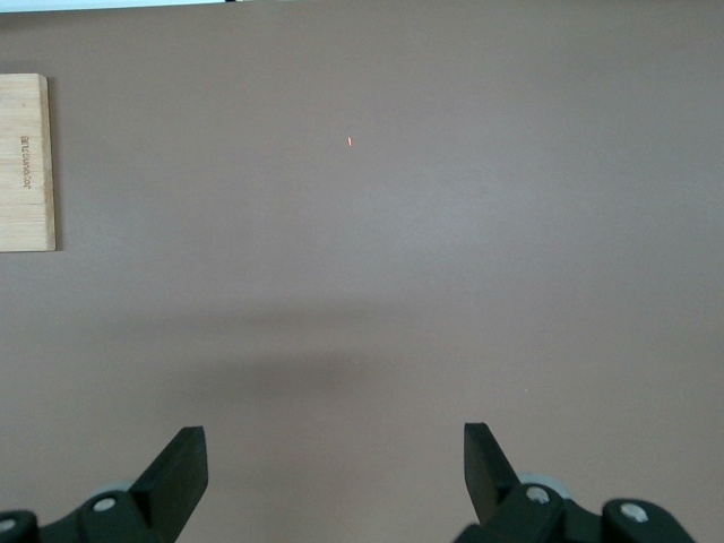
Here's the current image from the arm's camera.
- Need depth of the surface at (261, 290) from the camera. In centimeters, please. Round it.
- Depth: 61 cm.
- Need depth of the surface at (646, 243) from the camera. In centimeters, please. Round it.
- Depth: 59 cm.
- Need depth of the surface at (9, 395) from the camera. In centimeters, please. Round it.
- Depth: 62 cm.
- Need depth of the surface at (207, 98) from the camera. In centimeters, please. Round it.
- Depth: 60 cm.
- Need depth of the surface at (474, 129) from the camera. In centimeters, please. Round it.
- Depth: 59 cm.
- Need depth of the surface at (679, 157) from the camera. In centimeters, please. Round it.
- Depth: 58 cm.
